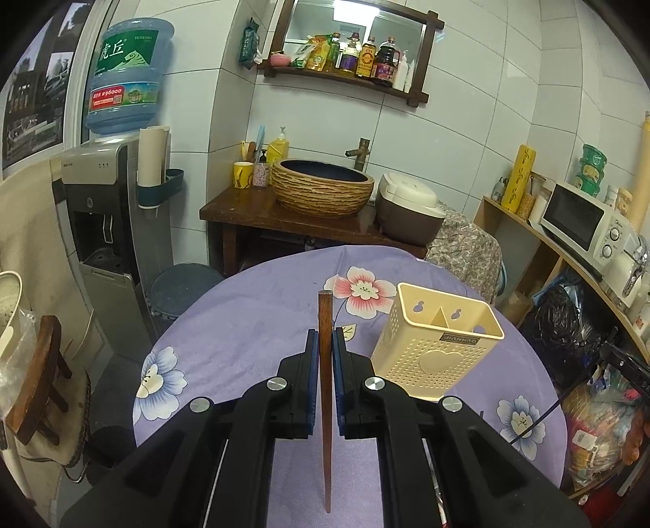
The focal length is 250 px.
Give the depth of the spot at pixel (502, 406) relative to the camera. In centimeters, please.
31.3 centimeters from the camera.
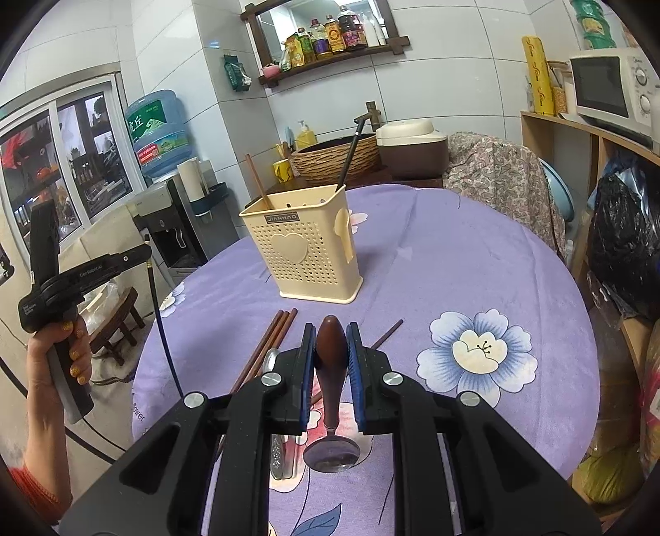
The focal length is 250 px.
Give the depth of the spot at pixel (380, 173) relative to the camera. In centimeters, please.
89.9 centimeters from the camera.
